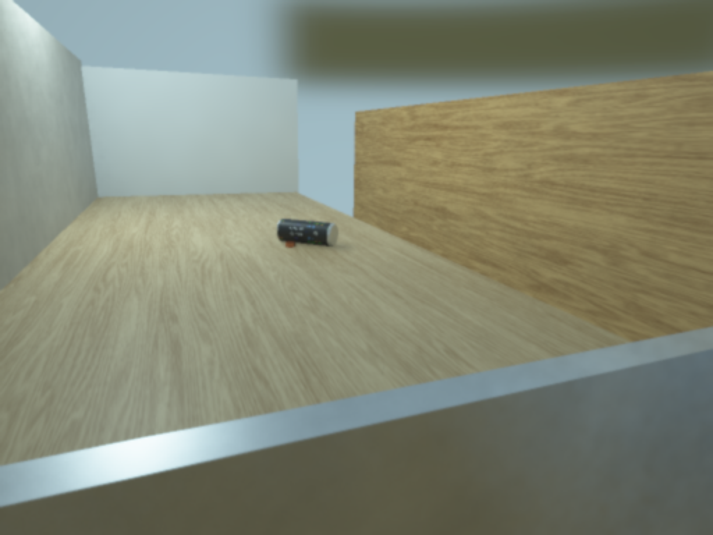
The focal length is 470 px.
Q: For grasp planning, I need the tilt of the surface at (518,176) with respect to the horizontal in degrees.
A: ~90 deg.
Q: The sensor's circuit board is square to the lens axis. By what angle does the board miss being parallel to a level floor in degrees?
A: ~74 deg.
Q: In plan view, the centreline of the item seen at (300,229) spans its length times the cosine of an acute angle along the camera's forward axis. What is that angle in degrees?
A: ~69 deg.
